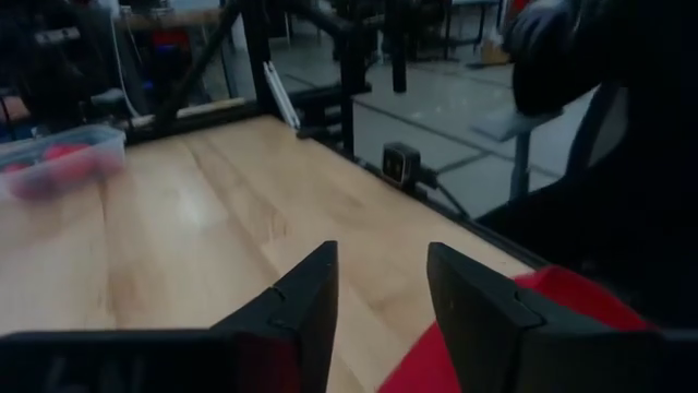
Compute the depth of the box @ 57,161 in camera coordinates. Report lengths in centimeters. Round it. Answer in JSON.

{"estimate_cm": 49}

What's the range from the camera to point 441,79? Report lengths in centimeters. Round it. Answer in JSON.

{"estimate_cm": 379}

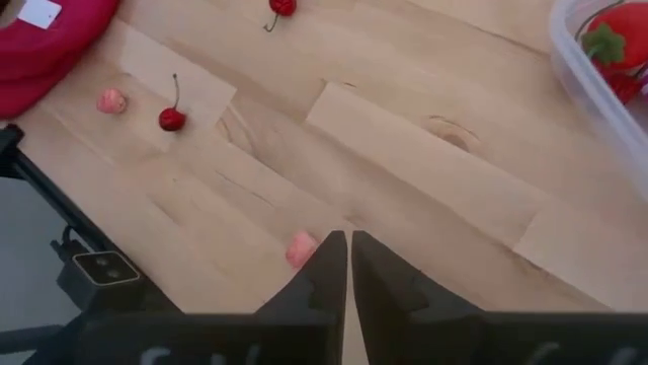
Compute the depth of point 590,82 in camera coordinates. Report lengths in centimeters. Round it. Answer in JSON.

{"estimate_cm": 19}

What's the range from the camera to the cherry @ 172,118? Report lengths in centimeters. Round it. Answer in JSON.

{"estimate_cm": 31}

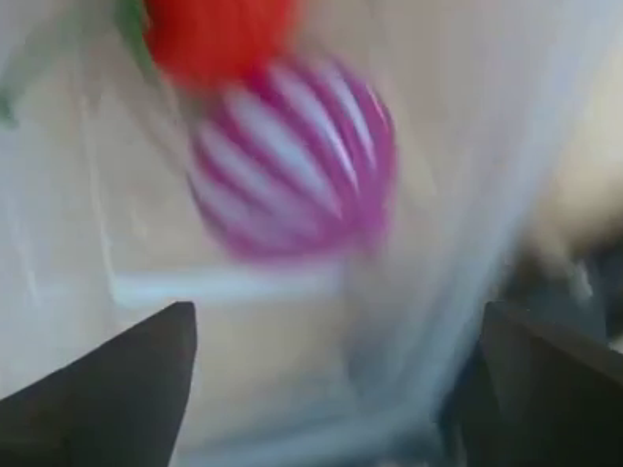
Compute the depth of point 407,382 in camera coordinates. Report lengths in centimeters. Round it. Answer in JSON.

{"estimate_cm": 23}

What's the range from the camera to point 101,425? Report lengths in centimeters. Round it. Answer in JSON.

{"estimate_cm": 6}

